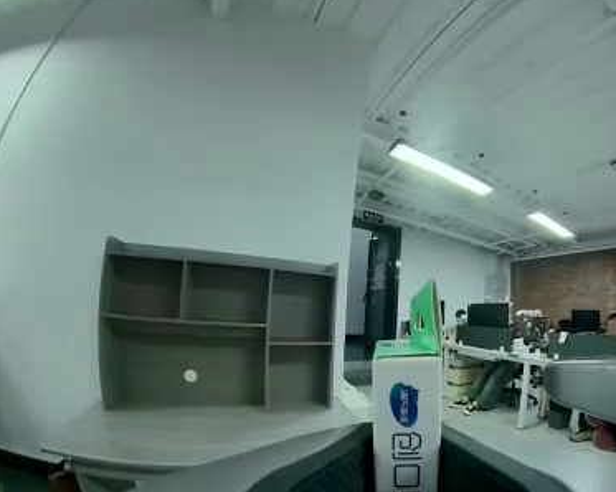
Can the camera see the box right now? yes
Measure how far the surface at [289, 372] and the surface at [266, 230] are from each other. Somewhere around 0.609m.
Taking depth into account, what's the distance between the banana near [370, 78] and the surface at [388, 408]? I can't find the banana in this picture.
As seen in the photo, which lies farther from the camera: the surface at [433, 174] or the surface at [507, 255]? The surface at [507, 255], I'd say.
